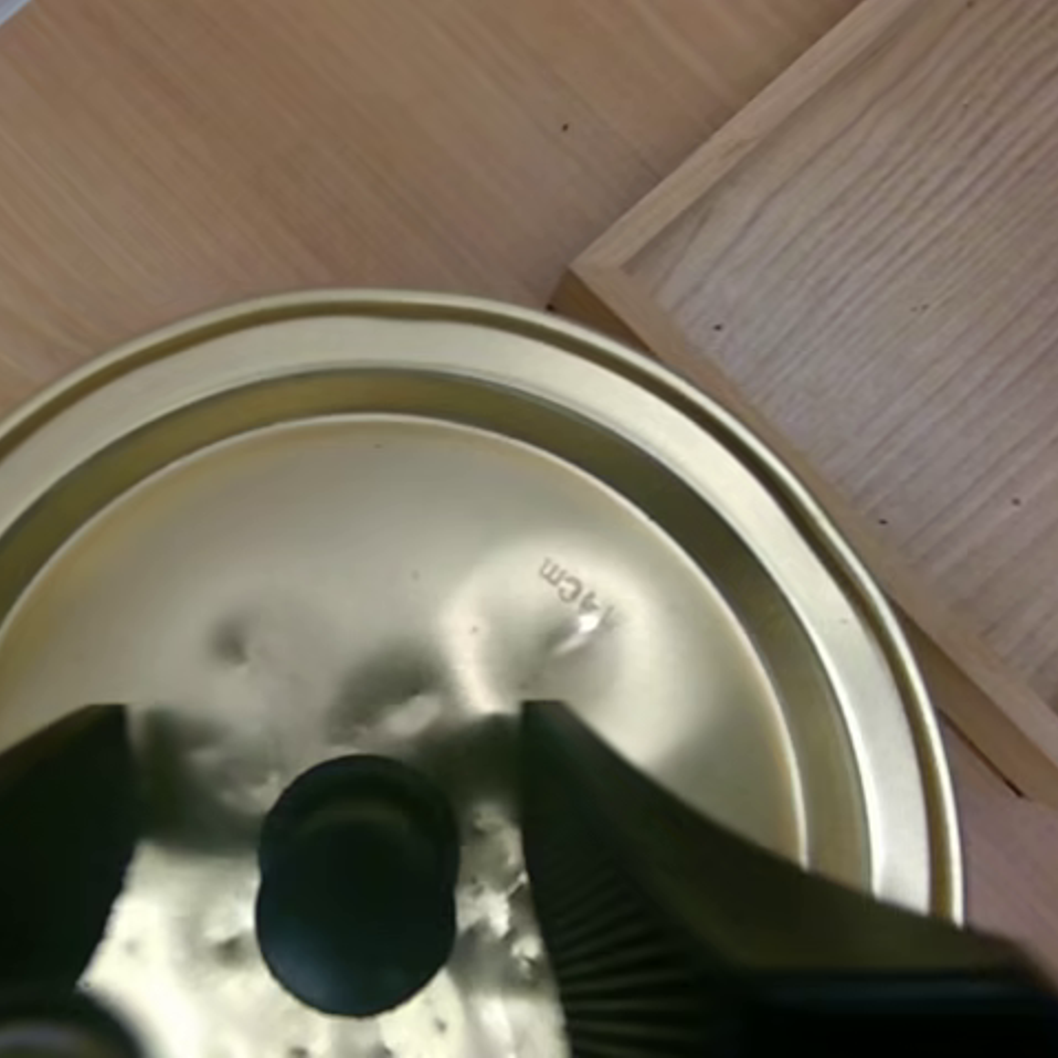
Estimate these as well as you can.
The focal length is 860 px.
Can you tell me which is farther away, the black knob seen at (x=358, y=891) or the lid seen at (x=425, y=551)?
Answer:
the lid
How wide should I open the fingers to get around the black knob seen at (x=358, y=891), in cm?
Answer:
2.4 centimetres
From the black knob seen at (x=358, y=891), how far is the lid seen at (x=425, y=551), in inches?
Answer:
2.0 inches
